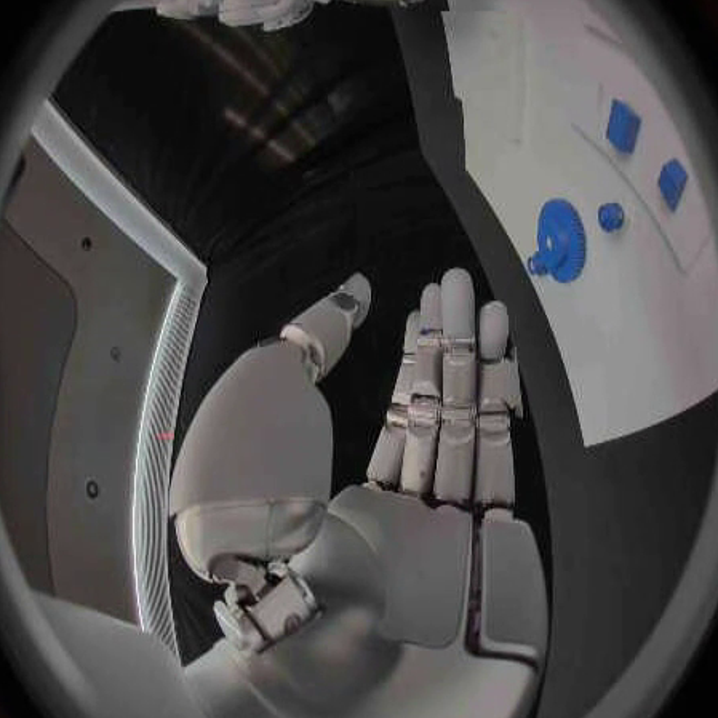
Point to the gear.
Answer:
[558,237]

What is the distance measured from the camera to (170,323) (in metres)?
1.18

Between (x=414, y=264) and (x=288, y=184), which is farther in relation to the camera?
(x=288, y=184)

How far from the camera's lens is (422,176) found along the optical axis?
915mm

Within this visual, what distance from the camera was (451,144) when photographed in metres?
0.31

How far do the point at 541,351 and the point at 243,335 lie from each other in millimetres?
1187

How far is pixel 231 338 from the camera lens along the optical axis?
3.611 ft

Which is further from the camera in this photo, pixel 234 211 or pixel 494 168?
pixel 234 211

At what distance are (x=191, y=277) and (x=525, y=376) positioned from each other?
1.97m

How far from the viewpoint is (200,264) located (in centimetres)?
145.6

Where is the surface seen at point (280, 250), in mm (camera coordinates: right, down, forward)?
(-447, -500, 1153)

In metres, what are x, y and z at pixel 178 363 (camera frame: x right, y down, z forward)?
(-1.229, 0.022, 1.191)

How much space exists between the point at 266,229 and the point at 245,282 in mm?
346

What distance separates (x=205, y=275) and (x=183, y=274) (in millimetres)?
209

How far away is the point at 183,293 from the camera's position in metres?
1.29

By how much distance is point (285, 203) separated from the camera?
4.127 feet

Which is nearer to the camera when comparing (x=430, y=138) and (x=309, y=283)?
(x=430, y=138)

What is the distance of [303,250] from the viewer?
1.06 m
